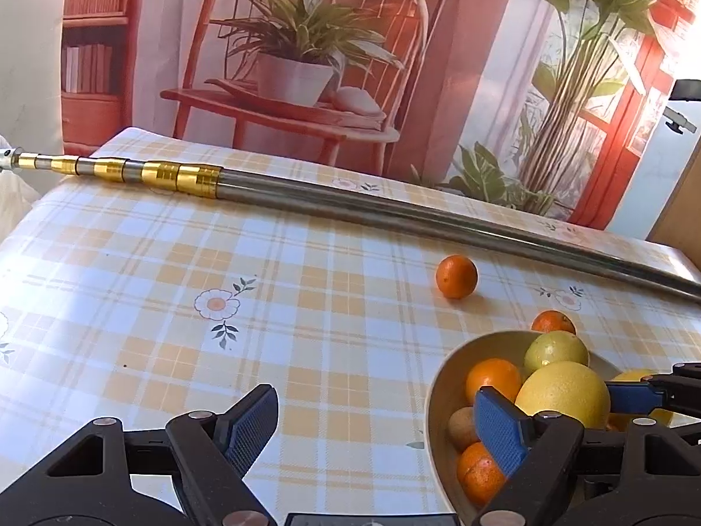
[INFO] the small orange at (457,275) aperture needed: 3.4 centimetres.
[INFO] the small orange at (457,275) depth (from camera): 33.9 centimetres.
